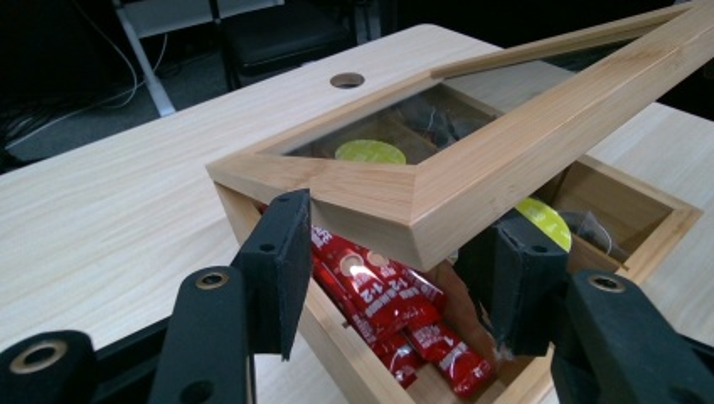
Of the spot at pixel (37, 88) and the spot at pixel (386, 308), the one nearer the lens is the spot at pixel (386, 308).
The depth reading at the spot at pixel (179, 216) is three hundred forty-two millimetres.
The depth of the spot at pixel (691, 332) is two hundred forty-seven millimetres.
